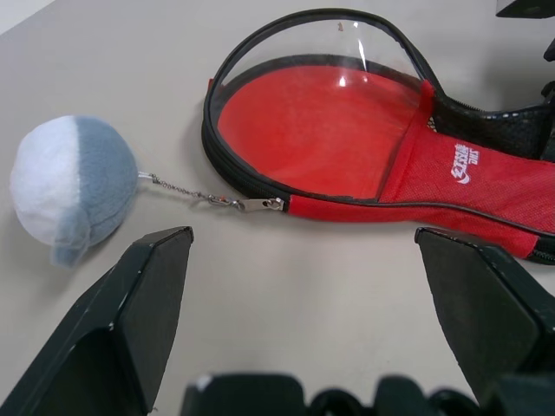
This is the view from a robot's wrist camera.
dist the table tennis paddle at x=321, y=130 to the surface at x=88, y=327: 20.1 centimetres
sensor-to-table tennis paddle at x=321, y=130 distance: 23.4 centimetres
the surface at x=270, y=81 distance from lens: 25.3 centimetres
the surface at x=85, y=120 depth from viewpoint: 17.4 centimetres
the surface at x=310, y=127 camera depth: 23.4 centimetres
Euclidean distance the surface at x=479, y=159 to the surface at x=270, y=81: 15.1 centimetres
